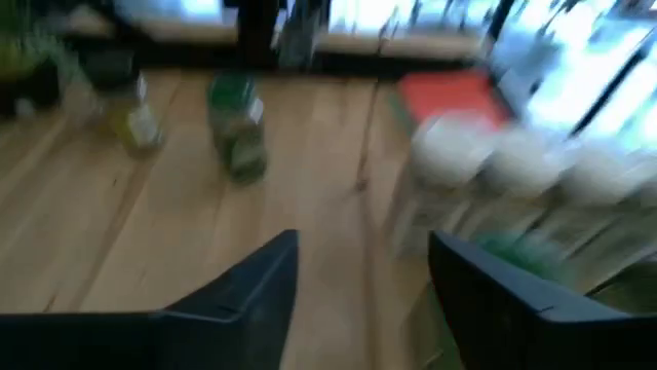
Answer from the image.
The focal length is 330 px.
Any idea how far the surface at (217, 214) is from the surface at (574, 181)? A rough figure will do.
12 inches.
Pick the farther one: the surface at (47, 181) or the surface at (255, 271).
The surface at (47, 181).
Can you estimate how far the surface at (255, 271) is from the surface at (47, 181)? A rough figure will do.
16 inches.
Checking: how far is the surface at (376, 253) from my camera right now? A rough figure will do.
11 inches.
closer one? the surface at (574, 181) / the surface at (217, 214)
The surface at (574, 181).
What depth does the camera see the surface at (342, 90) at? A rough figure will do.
19 inches.
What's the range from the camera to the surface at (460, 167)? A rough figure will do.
7 inches.
